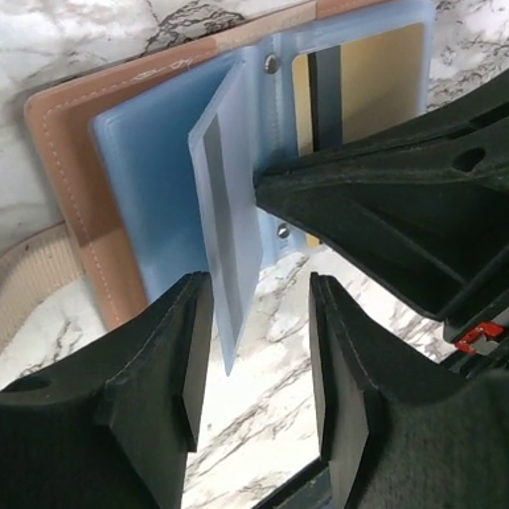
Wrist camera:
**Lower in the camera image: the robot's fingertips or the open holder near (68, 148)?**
In the camera image, the robot's fingertips appear lower than the open holder near (68, 148).

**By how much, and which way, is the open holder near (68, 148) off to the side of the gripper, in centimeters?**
5.2 centimeters left, more or less.

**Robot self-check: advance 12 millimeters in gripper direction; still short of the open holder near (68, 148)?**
yes

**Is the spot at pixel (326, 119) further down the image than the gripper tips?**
No.

